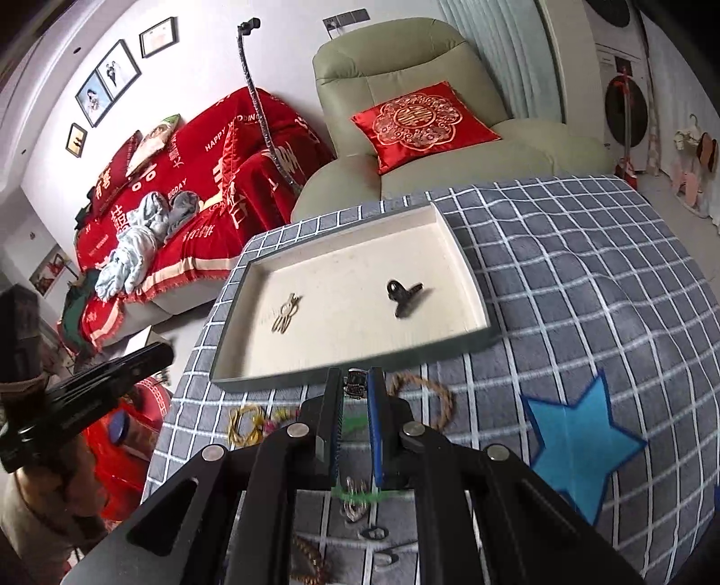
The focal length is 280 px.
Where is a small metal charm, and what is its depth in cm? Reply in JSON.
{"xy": [403, 297], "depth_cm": 27.4}
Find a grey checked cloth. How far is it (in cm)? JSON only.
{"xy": [588, 285], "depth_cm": 20.7}
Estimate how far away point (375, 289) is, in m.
0.31
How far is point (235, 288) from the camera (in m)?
0.43
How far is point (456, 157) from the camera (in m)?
0.65
